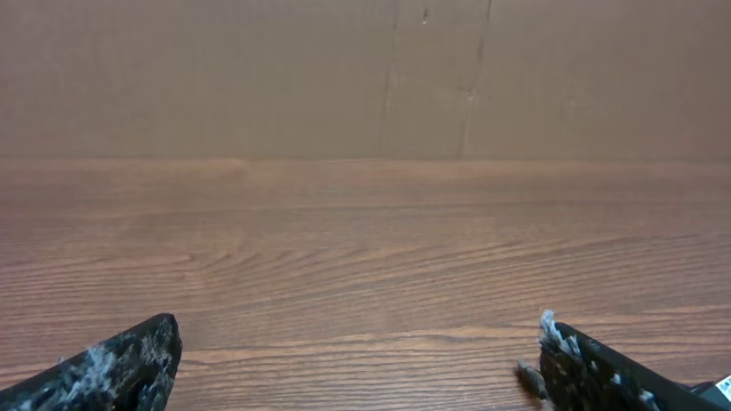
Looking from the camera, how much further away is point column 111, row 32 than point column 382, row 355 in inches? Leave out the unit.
8
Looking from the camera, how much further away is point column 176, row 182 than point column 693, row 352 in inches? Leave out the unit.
8
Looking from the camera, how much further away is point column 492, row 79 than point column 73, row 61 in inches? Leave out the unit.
4
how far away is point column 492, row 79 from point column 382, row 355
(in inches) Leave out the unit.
20
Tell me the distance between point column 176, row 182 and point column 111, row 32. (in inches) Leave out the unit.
8
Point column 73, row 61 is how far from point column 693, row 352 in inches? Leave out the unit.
30
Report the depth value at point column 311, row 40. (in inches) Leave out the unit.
21
